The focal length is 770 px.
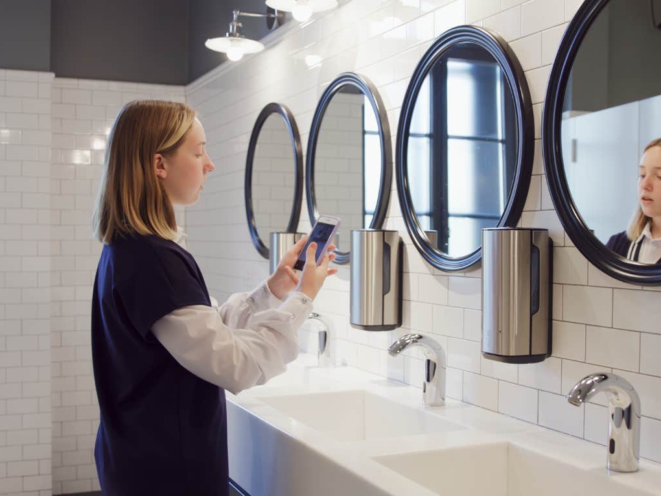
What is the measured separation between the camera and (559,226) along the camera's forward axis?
1.79 m

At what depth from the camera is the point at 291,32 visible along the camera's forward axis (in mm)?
3259

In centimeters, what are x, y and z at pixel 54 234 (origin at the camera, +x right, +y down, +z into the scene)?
(-163, -8, 456)

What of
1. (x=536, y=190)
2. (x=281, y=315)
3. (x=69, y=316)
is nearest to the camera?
(x=281, y=315)

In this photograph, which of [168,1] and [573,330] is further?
[168,1]

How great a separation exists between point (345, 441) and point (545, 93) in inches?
46.1

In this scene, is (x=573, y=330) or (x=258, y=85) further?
(x=258, y=85)

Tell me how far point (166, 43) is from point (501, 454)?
150 inches

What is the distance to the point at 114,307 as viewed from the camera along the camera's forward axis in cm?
153

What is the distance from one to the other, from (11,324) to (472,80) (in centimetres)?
309

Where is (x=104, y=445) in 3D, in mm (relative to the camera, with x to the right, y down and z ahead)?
(-470, 410, 1599)

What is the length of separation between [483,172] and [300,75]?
1.38 metres

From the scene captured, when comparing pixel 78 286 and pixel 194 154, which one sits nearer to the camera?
pixel 194 154

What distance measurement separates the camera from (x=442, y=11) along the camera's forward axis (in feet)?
7.34

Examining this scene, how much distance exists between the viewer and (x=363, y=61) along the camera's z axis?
2.71 m

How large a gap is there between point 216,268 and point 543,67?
8.85ft

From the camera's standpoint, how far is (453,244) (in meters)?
2.17

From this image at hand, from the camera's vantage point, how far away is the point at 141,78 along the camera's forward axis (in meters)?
4.74

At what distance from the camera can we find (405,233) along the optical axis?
2450 millimetres

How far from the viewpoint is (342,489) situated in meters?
1.52

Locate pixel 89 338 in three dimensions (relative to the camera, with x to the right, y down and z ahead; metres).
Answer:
(-1.43, 0.54, 4.56)

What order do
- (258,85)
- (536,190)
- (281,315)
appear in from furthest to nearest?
(258,85) > (536,190) > (281,315)

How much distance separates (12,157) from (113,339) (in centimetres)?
305
